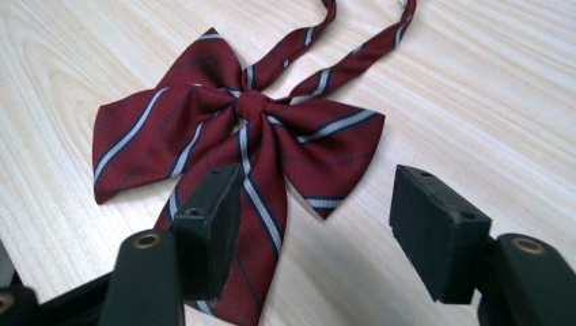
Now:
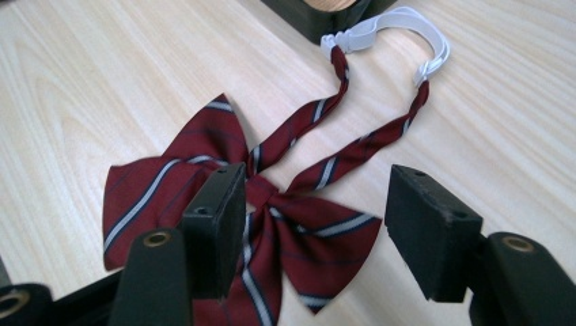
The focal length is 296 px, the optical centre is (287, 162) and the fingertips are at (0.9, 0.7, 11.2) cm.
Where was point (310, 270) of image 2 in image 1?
[314, 173]
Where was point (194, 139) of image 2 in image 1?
[185, 70]
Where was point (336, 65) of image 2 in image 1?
out of view
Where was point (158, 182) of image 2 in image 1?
[149, 110]
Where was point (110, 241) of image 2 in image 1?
[99, 172]
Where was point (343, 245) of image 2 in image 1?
[347, 142]
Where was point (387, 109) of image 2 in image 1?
[377, 28]
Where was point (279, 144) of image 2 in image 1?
[271, 65]
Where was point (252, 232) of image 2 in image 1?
[250, 144]
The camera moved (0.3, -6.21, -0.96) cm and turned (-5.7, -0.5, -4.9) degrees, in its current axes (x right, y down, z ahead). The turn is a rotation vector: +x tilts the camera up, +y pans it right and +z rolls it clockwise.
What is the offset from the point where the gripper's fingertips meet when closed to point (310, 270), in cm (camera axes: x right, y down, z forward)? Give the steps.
Match in image 1: (314, 173)
Lens distortion: small
Corrected for the turn = (314, 173) rotated by (5.7, 0.5, 4.9) degrees = (317, 146)
Parallax in y = 146 - 270 = -124 px
Pixels from centre = 146 - 162 = -16 px
Depth = (focal length * move down - pixels from centre * move ahead) / parallax = (296 * (-6.21) - (-16) * (-0.96)) / (-124) = (-1838.16 - 15.36) / (-124) = -1853.52 / (-124) = 14.9 cm
Right of the camera = (x - centre x) * depth / focal length = (310 - 287) * 14.9 / 296 = 1.2 cm
Down from the camera = (y - centre y) * depth / focal length = (270 - 162) * 14.9 / 296 = 5.4 cm
From the fingertips = (right, down, depth) - fingertips = (1.2, 5.4, 14.9) - (0.9, 0.7, 11.2) = (0.3, 4.7, 3.7) cm
Between the fingers? no
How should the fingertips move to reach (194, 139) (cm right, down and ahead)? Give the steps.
Match in image 1: (185, 70)
Lens distortion: small
Corrected for the turn = (185, 70) rotated by (5.7, 0.5, 4.9) degrees = (194, 28)
Parallax in y = 28 - 139 = -111 px
Pixels from centre = 28 - 162 = -134 px
Depth = (focal length * move down - pixels from centre * move ahead) / parallax = (296 * (-6.21) - (-134) * (-0.96)) / (-111) = (-1838.16 - 128.64) / (-111) = -1966.8 / (-111) = 17.7 cm
Right of the camera = (x - centre x) * depth / focal length = (194 - 287) * 17.7 / 296 = -5.6 cm
Down from the camera = (y - centre y) * depth / focal length = (139 - 162) * 17.7 / 296 = -1.4 cm
From the fingertips = (right, down, depth) - fingertips = (-5.6, -1.4, 17.7) - (0.9, 0.7, 11.2) = (-6.5, -2.1, 6.5) cm
Between the fingers? no
